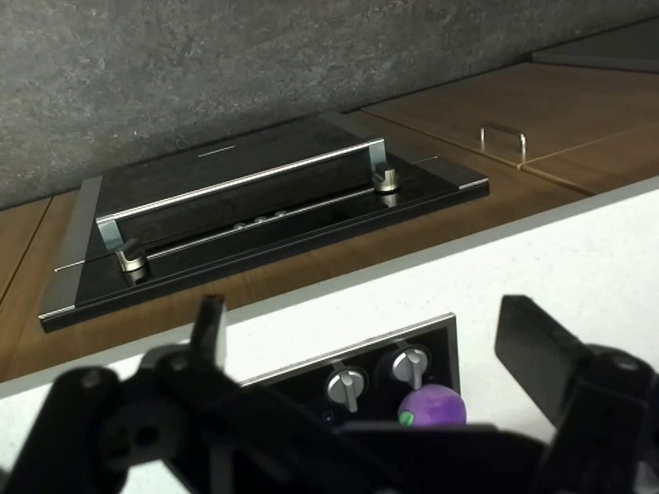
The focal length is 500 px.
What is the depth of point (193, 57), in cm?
117.7
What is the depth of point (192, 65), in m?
1.186
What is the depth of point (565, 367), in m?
0.125
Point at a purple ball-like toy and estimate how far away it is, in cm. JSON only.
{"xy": [432, 405], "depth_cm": 51.4}
